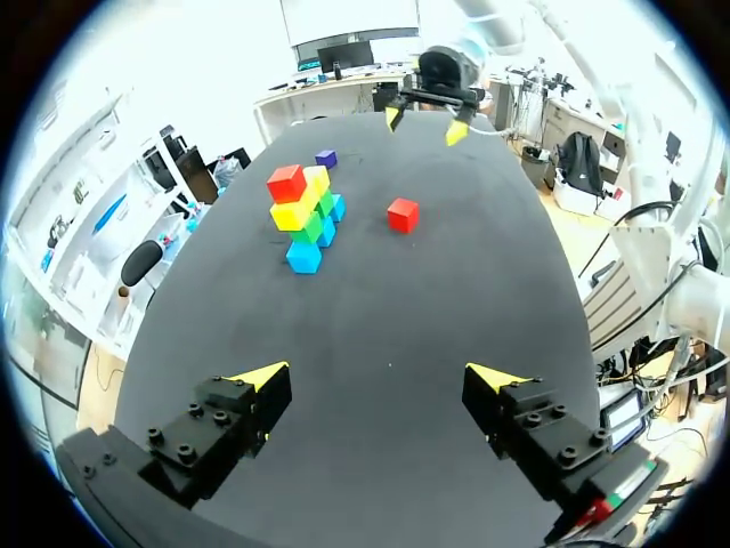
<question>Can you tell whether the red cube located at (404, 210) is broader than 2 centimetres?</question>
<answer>yes</answer>
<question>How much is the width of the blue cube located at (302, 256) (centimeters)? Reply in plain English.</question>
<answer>A gripper closing on the blue cube located at (302, 256) needs an opening of about 4.3 centimetres.</answer>
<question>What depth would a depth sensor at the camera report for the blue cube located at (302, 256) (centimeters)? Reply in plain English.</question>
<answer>In camera coordinates, the blue cube located at (302, 256) has a depth of 27.1 centimetres.</answer>
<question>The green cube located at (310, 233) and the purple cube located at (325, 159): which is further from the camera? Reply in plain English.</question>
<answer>Measured from the camera, the farther of the green cube located at (310, 233) and the purple cube located at (325, 159) is the purple cube.</answer>
